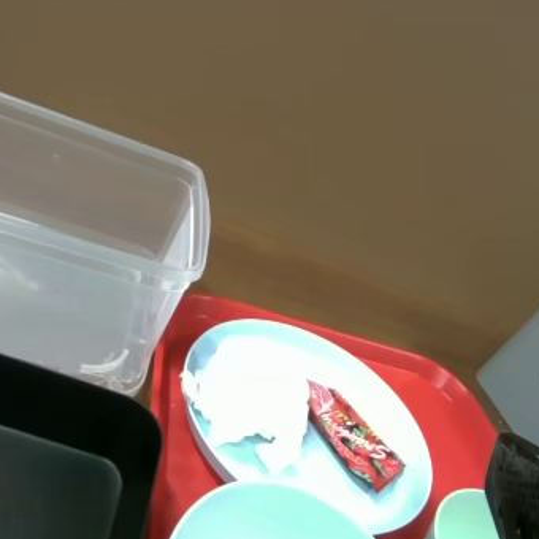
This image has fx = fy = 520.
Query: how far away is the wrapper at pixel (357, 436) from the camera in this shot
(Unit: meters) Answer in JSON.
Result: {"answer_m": 0.365}
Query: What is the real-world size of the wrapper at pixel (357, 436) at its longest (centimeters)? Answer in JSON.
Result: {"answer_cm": 8.1}
